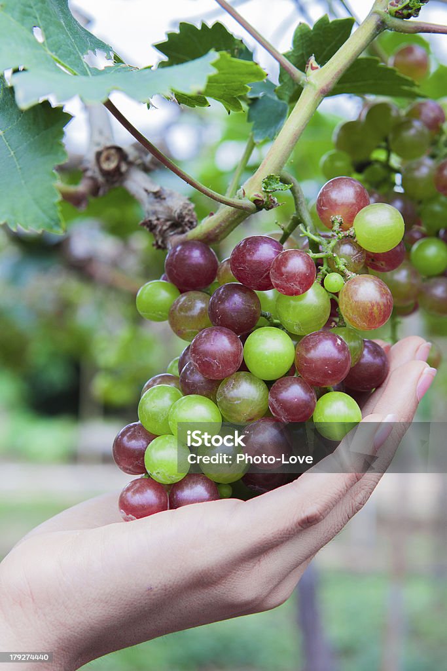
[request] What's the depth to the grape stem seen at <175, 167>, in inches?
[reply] It's roughly 14.2 inches from the lens.
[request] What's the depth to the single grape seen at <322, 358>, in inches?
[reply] It's roughly 13.6 inches from the lens.
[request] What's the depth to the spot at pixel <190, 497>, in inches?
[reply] It's roughly 13.9 inches from the lens.
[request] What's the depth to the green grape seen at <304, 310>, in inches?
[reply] It's roughly 13.8 inches from the lens.
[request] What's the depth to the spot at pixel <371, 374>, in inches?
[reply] It's roughly 14.6 inches from the lens.
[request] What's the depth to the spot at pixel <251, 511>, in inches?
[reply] It's roughly 13.1 inches from the lens.
